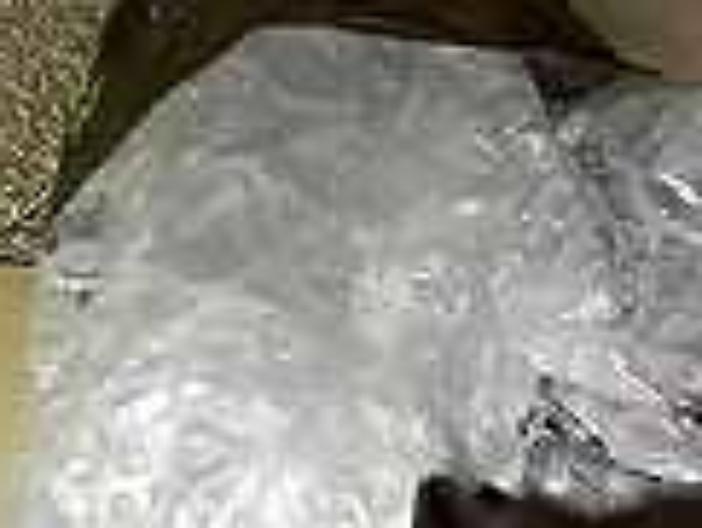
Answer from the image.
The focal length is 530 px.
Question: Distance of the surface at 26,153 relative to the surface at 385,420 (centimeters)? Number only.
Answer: 78.1

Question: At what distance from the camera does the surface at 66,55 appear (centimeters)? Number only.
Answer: 72.3

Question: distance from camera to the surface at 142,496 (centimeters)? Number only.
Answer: 13.6

